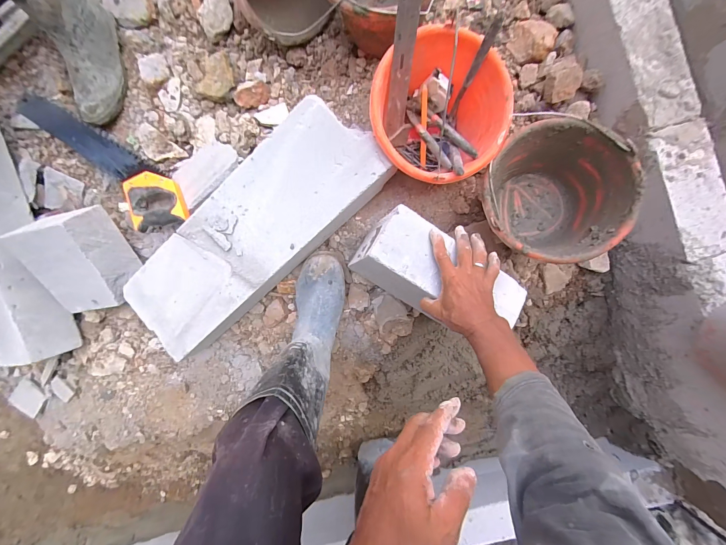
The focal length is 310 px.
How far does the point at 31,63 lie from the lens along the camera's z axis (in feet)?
2.333

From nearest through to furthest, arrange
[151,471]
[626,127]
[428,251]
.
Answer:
[428,251]
[626,127]
[151,471]

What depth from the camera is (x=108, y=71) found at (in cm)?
66.9

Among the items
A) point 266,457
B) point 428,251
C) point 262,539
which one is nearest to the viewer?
point 262,539

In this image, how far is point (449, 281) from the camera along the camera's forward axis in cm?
45.7

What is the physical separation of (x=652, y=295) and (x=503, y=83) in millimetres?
534

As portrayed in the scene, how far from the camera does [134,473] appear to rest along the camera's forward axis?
100.0 cm

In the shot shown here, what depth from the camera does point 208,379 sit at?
2.549ft

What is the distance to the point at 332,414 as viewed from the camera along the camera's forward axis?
95.4cm

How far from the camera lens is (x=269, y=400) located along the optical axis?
0.381 m

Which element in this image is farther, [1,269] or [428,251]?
[1,269]

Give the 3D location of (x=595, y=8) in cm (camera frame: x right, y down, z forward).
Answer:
(42.6, -48.3, 57.3)

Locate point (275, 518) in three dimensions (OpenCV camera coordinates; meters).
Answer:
(-0.078, 0.217, 0.276)

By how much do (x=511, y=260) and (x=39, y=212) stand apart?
106.9 centimetres

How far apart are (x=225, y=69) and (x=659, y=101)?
0.837m

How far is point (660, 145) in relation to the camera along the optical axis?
550 millimetres

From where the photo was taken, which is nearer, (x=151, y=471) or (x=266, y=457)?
(x=266, y=457)

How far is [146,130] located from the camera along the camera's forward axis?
71.1 centimetres

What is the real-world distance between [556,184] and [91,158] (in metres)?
0.997

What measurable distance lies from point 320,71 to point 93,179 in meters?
0.584

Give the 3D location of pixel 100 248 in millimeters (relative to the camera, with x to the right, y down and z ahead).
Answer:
(-522, -48, 623)

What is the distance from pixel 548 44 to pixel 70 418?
55.96 inches
